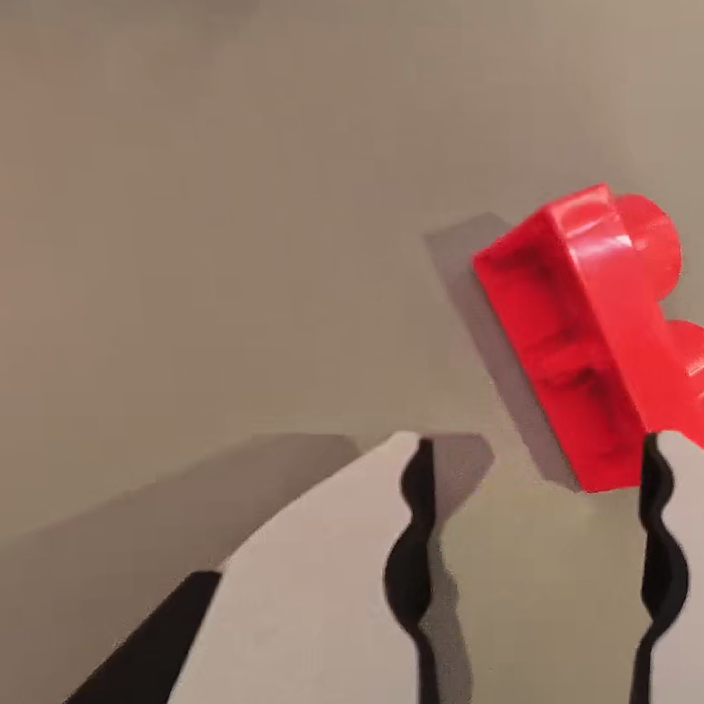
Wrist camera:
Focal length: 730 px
Depth of the two-stud block at (603, 341) from the viewer (metres)? Round it. Somewhere near 0.15m.
How far does the point at (563, 260) lie from the point of view of this shot (metres)? Round it. It's 0.15m away.
What's the depth to the point at (314, 518) (metres)? Round it. Maybe 0.10m.
What's the distance to the point at (140, 576) from the camera position (metres)? Round it. It's 0.15m away.
Depth to the point at (432, 277), please. Answer in metres. Round it. 0.18m.
Tell me the distance from the viewpoint to the point at (201, 296). Answer in metres. Round it. 0.16m, roughly.
